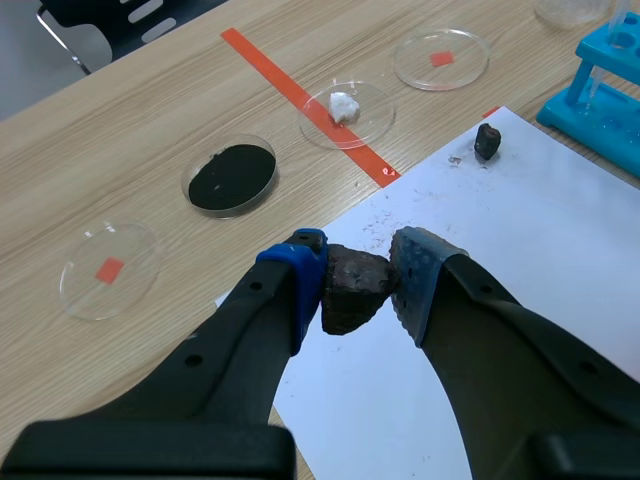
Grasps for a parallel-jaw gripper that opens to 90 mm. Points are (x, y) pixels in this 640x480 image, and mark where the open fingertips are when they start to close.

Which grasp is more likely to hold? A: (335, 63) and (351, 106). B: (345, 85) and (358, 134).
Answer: B

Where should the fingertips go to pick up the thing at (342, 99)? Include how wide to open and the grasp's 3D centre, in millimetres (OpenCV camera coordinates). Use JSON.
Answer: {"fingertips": [[320, 115], [369, 106]], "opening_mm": 48, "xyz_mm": [20, -130, 373]}

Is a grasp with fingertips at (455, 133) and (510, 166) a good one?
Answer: Yes

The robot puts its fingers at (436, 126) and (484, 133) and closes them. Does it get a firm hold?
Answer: No

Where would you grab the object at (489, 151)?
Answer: [[460, 144], [511, 152]]

